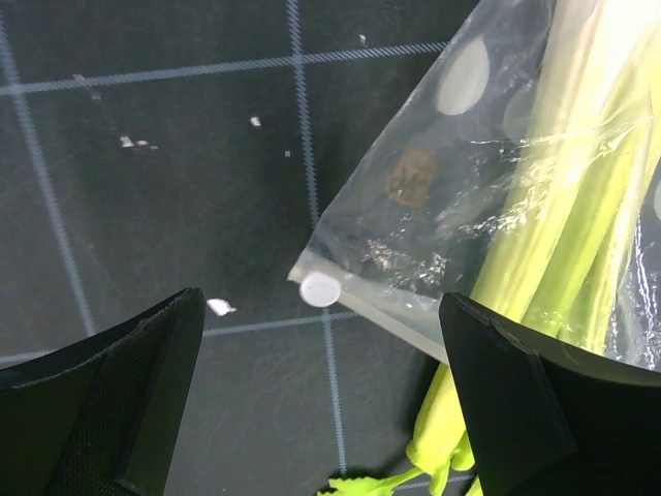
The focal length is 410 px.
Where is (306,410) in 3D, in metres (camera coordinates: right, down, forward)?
(-0.012, 0.079, 0.199)

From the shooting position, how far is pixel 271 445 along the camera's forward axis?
0.668 ft

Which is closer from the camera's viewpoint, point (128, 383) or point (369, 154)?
point (128, 383)

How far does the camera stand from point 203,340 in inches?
7.21

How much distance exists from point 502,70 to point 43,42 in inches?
6.73

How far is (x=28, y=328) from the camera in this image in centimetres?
17.5

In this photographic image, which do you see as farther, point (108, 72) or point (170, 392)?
point (108, 72)

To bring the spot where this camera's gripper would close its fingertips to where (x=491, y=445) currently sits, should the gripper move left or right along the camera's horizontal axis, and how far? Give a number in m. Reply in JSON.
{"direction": "right", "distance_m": 0.045}

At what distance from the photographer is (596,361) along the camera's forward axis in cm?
7.9

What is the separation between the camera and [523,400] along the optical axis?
0.288 feet

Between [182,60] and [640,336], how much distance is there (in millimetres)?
245

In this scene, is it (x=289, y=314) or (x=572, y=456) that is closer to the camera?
(x=572, y=456)

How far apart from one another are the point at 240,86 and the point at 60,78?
0.214 ft

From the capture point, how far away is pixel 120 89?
5.90 inches

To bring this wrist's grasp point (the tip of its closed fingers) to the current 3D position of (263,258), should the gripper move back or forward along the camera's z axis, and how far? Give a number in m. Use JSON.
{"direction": "forward", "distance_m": 0.025}

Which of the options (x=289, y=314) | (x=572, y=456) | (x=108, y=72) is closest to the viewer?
(x=572, y=456)

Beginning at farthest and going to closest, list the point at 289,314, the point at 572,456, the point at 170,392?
the point at 289,314 > the point at 170,392 > the point at 572,456

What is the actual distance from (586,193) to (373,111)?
91mm

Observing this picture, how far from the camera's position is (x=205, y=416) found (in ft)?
0.64

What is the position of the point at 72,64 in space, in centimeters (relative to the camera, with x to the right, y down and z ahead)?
(-9.4, -6.8, 14.6)

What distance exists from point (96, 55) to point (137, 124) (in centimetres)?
2.7

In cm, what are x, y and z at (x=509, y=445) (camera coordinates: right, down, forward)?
(4.2, 4.6, 9.5)

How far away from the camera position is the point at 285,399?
0.20m

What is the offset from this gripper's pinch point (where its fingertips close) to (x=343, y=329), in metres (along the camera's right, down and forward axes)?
(0.009, 0.018, 0.038)

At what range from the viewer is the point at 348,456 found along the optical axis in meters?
0.21

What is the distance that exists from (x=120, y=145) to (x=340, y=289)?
4.17 inches

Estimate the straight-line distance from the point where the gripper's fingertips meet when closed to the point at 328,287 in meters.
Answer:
0.03
